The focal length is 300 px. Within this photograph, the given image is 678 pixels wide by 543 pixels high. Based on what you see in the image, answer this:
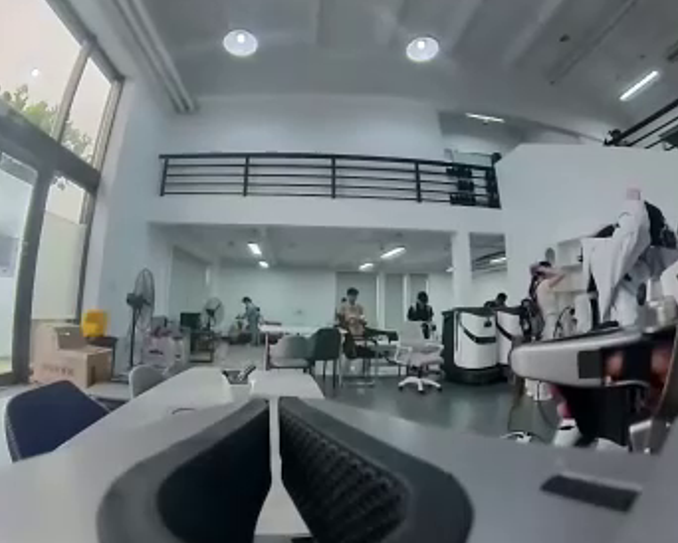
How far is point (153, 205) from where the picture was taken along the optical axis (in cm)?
413.8

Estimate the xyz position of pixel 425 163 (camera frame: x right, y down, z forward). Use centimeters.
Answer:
(149.7, -178.2, 491.3)

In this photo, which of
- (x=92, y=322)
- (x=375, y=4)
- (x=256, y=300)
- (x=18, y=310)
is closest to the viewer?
(x=18, y=310)

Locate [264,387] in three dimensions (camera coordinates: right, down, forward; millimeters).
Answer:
(-302, 503, 1216)

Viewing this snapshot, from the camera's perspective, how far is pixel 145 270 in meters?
2.97

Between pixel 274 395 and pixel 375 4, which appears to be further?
pixel 375 4

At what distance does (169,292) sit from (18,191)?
144.29 inches

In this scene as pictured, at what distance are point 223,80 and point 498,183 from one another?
5.28 meters

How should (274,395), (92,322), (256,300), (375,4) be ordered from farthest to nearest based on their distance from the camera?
(256,300) > (375,4) > (92,322) > (274,395)

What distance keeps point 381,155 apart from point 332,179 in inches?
39.06

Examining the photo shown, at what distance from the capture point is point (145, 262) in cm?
413.2

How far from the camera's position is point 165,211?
164.12 inches

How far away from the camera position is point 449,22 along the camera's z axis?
166.18 inches

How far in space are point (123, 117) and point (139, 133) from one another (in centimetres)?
39.8

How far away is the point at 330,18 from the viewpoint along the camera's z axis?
13.144 ft

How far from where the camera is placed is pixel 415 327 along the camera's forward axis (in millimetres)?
4007

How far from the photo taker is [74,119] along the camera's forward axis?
2479 millimetres

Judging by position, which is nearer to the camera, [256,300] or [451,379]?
[451,379]

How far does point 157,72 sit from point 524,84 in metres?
7.18

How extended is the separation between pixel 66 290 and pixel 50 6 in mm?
3439

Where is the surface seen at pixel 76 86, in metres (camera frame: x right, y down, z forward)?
(-3.032, -2.248, 2.276)

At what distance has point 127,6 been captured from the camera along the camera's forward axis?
2257mm

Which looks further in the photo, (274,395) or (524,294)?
(524,294)
